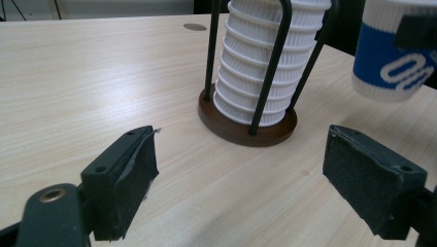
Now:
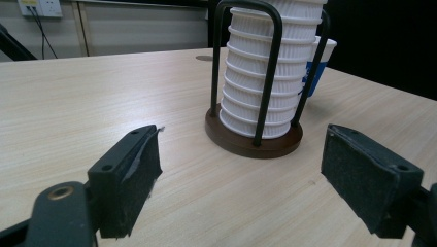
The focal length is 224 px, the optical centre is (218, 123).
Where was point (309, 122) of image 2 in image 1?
[302, 106]
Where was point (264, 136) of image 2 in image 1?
[260, 124]
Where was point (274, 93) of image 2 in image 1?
[275, 82]
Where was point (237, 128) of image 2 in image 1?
[232, 114]
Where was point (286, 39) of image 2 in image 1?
[292, 26]
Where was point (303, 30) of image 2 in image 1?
[311, 16]
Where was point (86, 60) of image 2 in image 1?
[59, 24]
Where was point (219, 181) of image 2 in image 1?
[215, 173]
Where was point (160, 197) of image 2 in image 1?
[156, 191]
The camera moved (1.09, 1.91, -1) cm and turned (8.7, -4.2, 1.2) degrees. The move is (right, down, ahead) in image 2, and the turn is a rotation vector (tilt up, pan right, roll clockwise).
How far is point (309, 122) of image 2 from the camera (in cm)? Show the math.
Match in image 1: (302, 106)
Lens distortion: small
With the camera's turn undone = (302, 106) rotated by (-8.7, 4.2, -1.2) degrees = (321, 138)
Parallax in y = 138 − 122 = 16 px
Pixels from centre = 138 − 123 = 15 px
Depth = (focal length × move down − pixels from centre × move ahead) ÷ parallax = (224 × 1.91 − 15 × (-1)) ÷ 16 = (427.84 − (-15)) ÷ 16 = 442.84 ÷ 16 = 27.7 cm
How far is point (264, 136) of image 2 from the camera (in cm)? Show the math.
Match in image 1: (260, 124)
Lens distortion: small
With the camera's turn undone = (260, 124) rotated by (-8.7, 4.2, -1.2) degrees = (278, 158)
Parallax in y = 158 − 136 = 22 px
Pixels from centre = 158 − 123 = 35 px
Depth = (focal length × move down − pixels from centre × move ahead) ÷ parallax = (224 × 1.91 − 35 × (-1)) ÷ 22 = (427.84 − (-35)) ÷ 22 = 462.84 ÷ 22 = 21.0 cm
